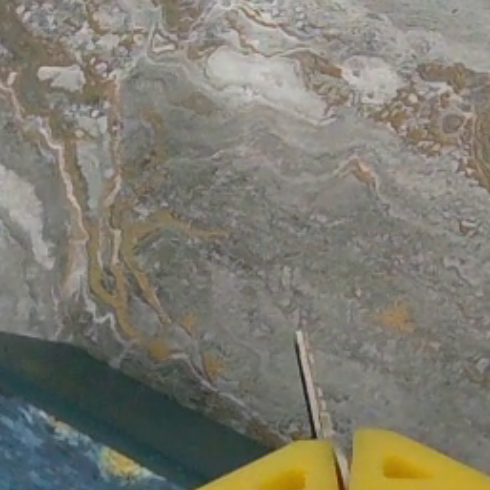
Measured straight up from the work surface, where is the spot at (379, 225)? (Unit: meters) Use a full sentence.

Measured up from the work surface, the spot at (379, 225) is at 0.000 m.

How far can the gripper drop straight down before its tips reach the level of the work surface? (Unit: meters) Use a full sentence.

To bring its tips level with the work surface, the hand must descend 0.087 m.

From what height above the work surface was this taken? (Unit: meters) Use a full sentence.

The lens's height over the work surface is 0.186 m.

